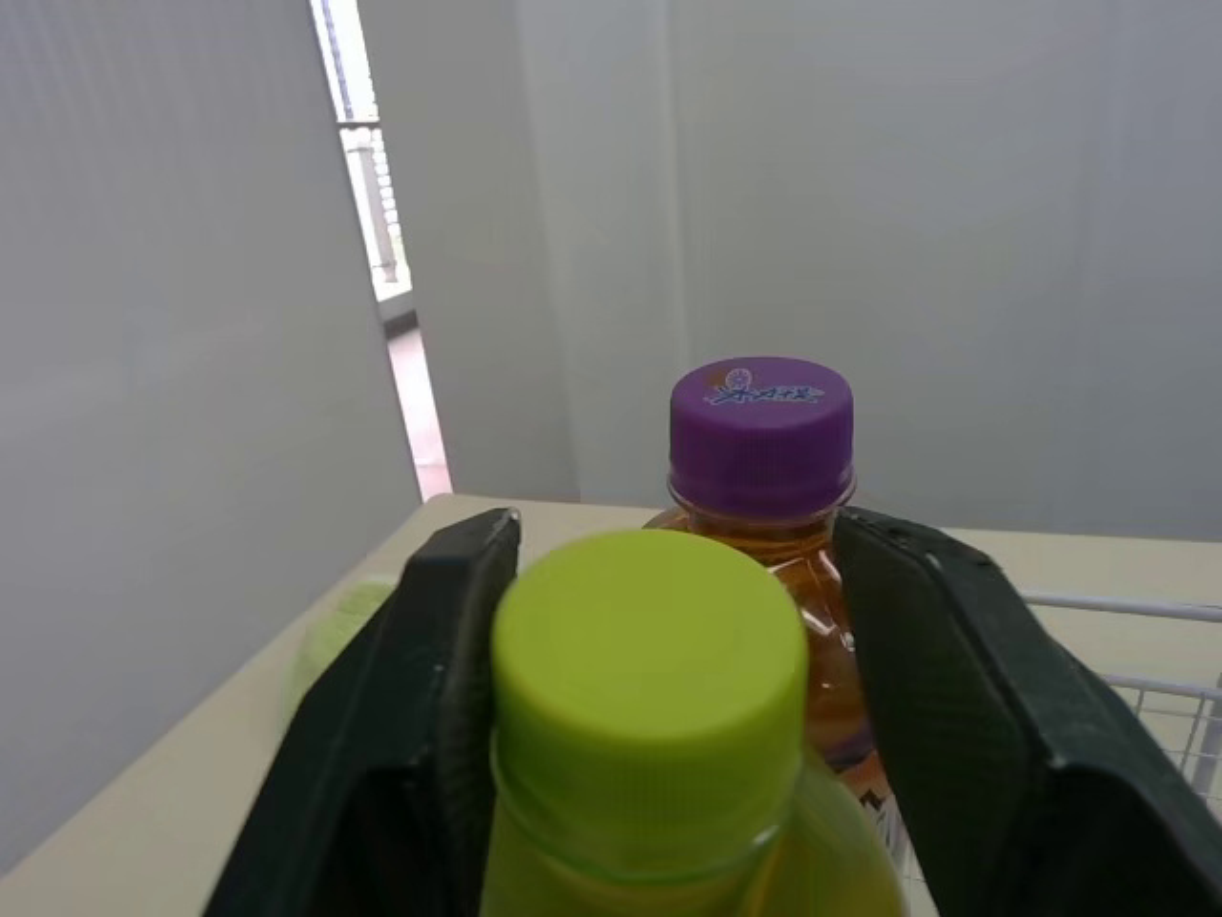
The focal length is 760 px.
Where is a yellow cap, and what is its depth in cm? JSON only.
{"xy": [652, 650], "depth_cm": 7.0}
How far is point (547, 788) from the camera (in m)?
0.069
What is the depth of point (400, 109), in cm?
79.2
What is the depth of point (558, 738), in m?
0.066
